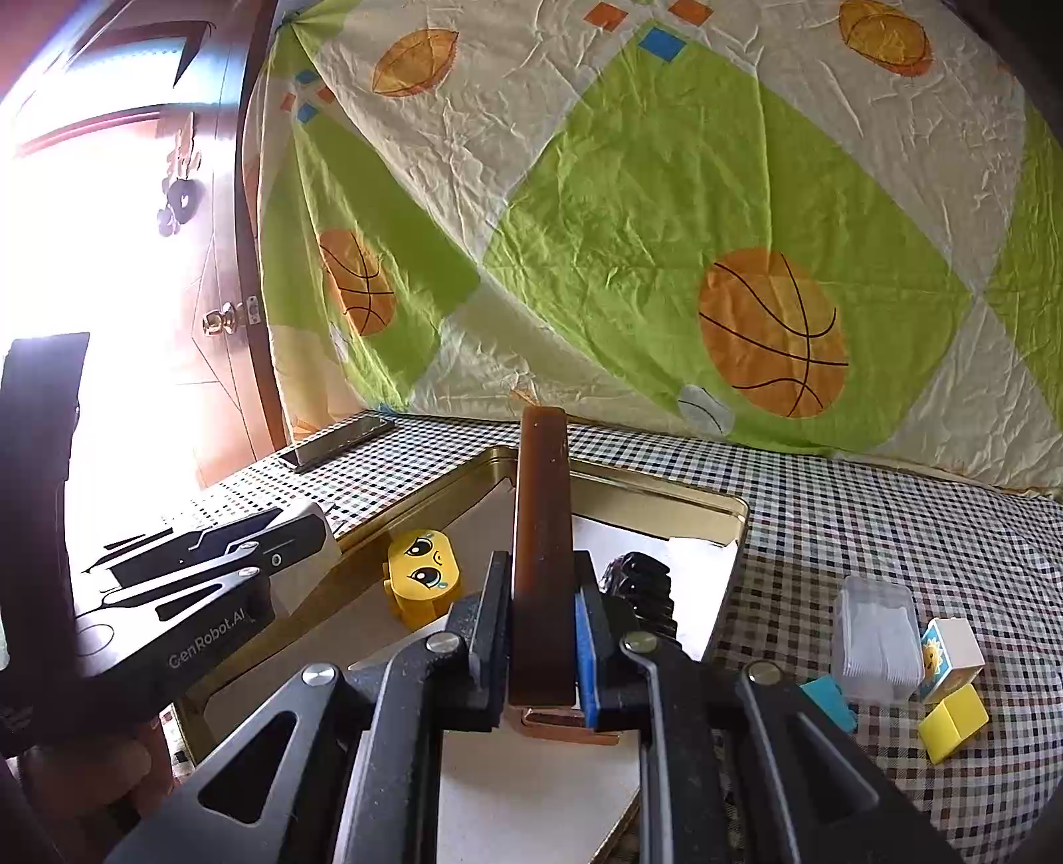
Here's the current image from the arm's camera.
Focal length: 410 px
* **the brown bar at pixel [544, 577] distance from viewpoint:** 10.6 centimeters.
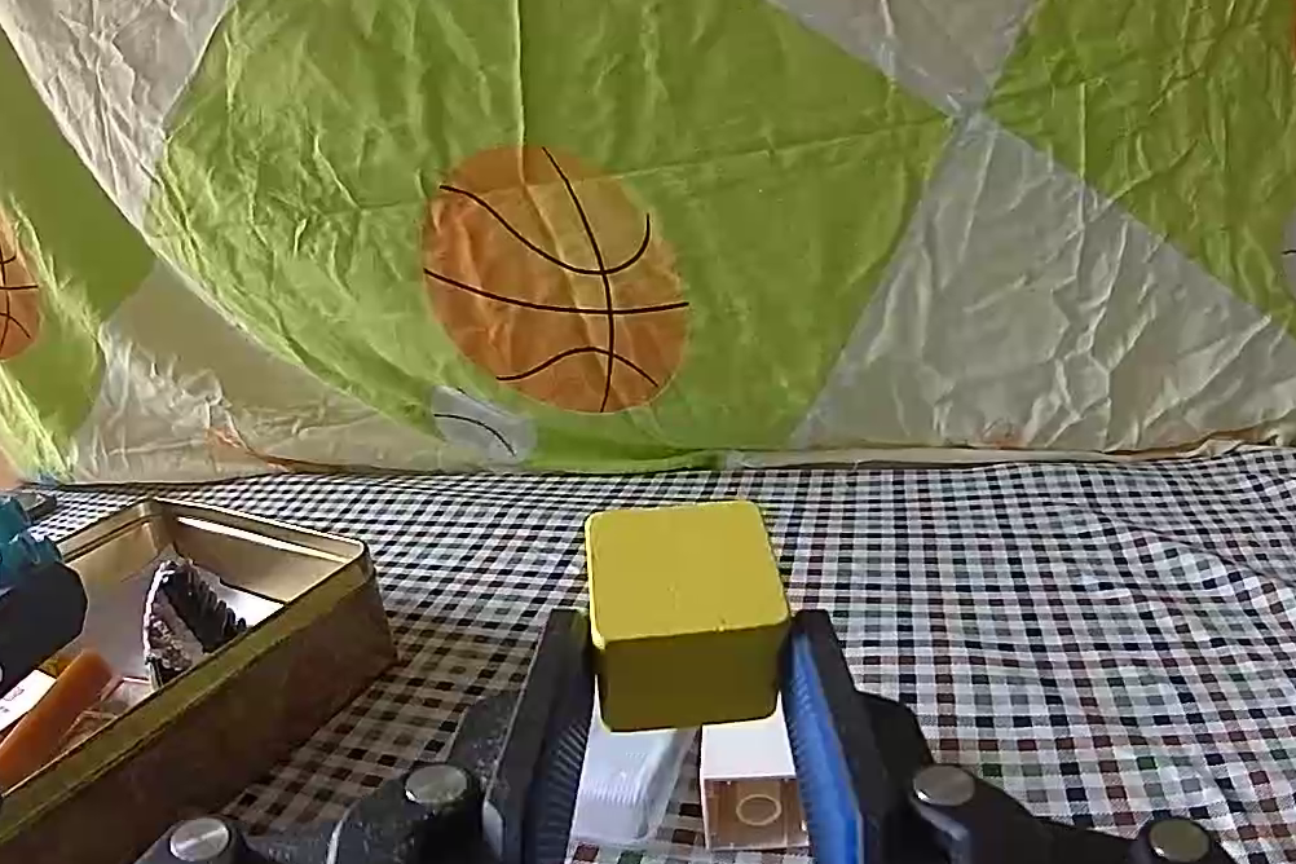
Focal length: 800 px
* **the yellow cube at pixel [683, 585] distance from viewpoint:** 11.8 centimeters.
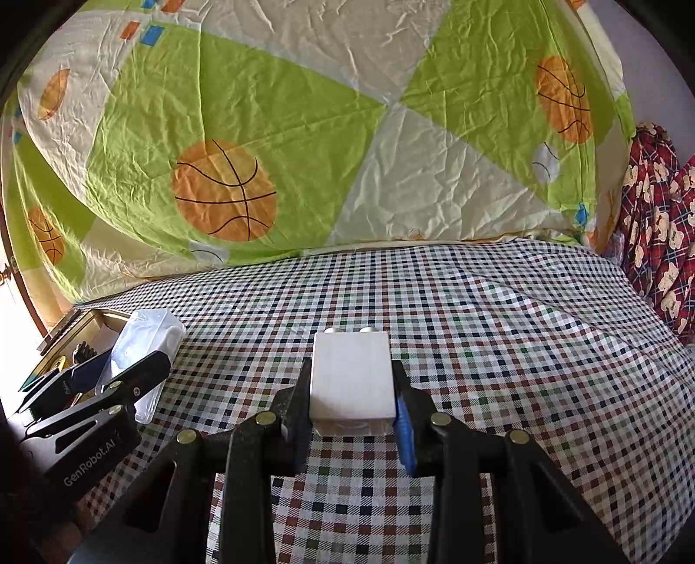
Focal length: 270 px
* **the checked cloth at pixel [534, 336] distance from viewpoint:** 20.7 centimeters.
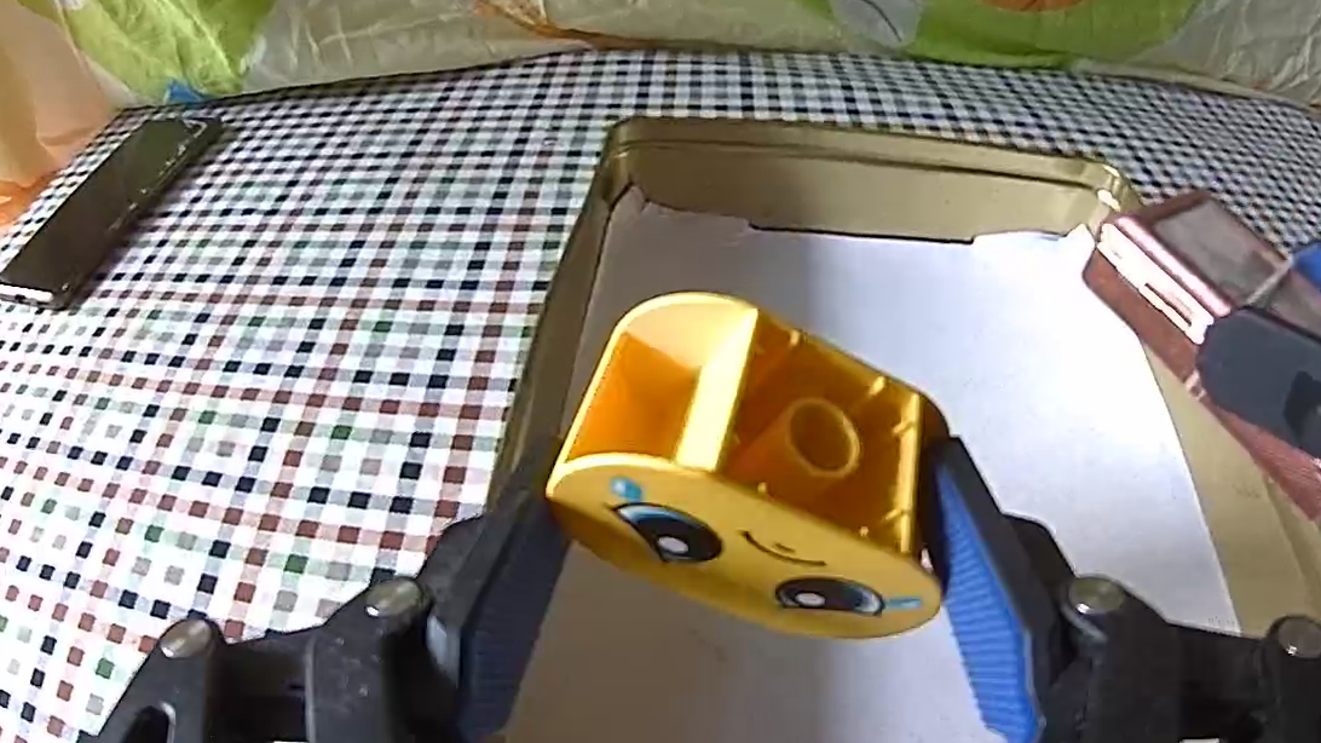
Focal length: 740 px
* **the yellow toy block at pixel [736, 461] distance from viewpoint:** 9.3 centimeters.
